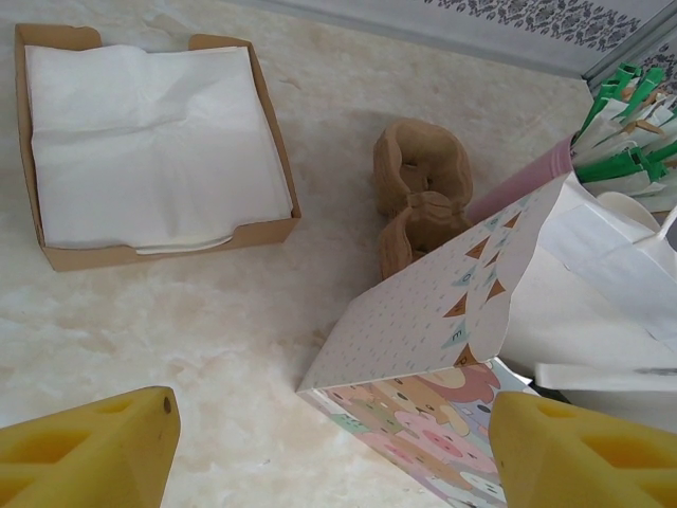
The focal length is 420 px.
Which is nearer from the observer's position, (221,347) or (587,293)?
(587,293)

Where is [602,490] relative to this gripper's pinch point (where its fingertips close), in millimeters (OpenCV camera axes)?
(37, -2, -37)

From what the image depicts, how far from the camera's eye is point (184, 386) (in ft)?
1.147

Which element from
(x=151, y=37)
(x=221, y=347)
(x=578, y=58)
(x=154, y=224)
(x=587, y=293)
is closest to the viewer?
(x=587, y=293)

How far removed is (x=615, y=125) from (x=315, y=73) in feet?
1.122

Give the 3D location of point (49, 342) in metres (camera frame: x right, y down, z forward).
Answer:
(-0.223, 0.067, 0.325)

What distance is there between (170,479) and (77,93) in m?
0.337

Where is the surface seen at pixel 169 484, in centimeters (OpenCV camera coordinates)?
(-12.6, 17.7, 32.2)

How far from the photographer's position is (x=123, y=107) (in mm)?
373

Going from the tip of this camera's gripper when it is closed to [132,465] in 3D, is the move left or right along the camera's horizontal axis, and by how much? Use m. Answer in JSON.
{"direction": "left", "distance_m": 0.037}

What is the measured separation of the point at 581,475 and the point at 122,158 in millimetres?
382

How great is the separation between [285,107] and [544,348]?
37.4cm

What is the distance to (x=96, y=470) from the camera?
0.064 m

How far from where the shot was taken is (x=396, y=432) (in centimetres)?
29.1

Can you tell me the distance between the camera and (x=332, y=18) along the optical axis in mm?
588

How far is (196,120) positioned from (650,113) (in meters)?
0.428

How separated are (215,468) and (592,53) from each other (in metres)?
0.909

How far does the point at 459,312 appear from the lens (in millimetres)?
195

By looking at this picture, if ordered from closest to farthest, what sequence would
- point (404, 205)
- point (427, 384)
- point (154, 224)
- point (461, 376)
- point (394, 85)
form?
point (461, 376)
point (427, 384)
point (154, 224)
point (404, 205)
point (394, 85)

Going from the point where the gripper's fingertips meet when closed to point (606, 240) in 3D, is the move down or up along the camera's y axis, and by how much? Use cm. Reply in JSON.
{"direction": "up", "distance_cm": 4.3}

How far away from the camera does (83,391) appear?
0.322 m

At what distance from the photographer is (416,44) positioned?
627 mm

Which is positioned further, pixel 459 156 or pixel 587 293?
pixel 459 156

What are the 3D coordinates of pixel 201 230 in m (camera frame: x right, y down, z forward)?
(-0.111, -0.023, 0.355)

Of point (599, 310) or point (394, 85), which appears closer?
point (599, 310)

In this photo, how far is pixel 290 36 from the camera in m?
0.537

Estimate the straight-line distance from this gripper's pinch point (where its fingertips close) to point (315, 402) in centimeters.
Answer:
28.7
